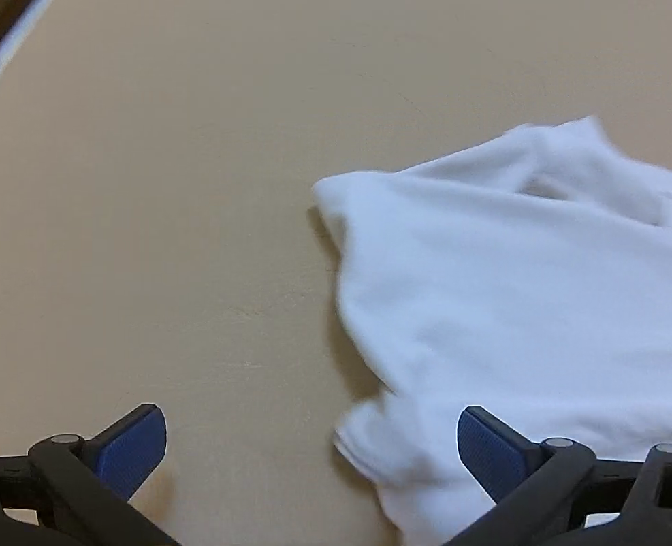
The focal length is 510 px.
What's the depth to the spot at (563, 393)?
about 21.6 cm
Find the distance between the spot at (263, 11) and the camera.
about 38.3 cm
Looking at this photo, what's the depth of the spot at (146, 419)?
about 12.8 cm
